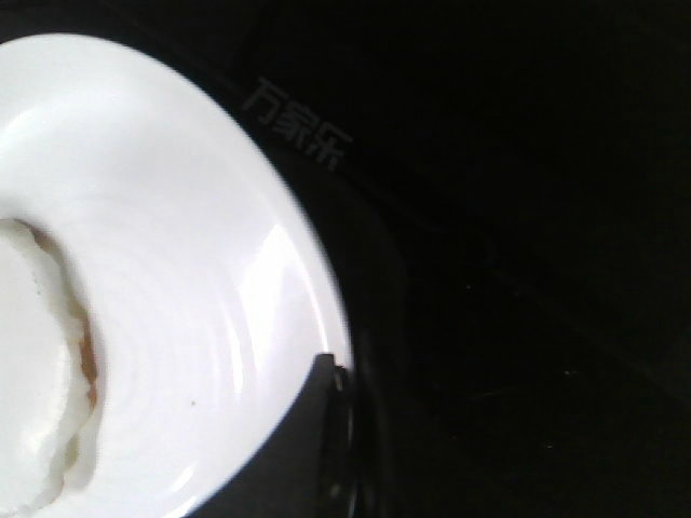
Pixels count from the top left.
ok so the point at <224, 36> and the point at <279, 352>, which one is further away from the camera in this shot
The point at <224, 36>.
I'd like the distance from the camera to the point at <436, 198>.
Approx. 193mm.
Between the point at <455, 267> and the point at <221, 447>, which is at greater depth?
The point at <455, 267>.
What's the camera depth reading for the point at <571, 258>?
Approx. 188mm.
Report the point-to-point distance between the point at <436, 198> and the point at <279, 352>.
Approx. 91mm.
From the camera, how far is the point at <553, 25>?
Approx. 185mm.
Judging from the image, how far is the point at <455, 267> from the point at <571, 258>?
Approx. 40mm.
